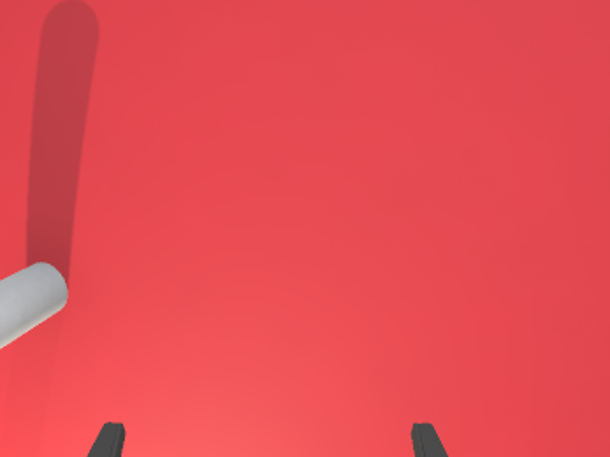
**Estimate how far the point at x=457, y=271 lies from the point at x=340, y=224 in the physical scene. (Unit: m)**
Between the point at x=340, y=224 and the point at x=457, y=271, the distance is 0.06 metres.

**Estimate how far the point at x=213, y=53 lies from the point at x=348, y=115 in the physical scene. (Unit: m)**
Between the point at x=348, y=115 and the point at x=213, y=53, the distance is 0.07 metres.

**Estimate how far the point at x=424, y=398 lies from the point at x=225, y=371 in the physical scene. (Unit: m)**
Between the point at x=225, y=371 and the point at x=424, y=398, the distance is 0.11 metres.

